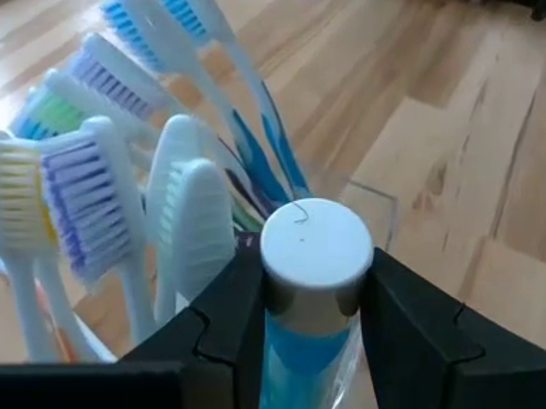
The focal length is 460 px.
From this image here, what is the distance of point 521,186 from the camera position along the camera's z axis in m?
0.32

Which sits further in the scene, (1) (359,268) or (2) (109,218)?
(2) (109,218)

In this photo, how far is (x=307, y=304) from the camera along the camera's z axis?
0.09m

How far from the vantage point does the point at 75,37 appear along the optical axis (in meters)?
0.41

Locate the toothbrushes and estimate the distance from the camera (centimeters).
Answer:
(91, 190), 11.0 centimeters

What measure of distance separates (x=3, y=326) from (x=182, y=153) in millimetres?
195

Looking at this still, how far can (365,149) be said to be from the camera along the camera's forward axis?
13.28 inches

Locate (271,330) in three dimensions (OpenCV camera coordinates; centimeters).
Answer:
(0.0, 2.8, 10.3)

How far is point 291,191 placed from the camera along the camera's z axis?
0.20 m

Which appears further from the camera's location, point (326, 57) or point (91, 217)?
point (326, 57)

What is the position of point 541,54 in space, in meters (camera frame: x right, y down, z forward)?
(0.244, -0.137, 0.417)

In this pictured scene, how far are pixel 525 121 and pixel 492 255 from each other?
0.455ft

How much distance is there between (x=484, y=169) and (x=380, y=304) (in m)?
0.28

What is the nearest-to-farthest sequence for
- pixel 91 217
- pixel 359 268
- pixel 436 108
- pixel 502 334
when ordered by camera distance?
pixel 502 334
pixel 359 268
pixel 91 217
pixel 436 108

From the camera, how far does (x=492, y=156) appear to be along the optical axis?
33.6cm

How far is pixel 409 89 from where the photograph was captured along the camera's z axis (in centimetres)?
38.2

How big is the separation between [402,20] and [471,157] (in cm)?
18.5

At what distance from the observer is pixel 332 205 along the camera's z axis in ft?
0.32
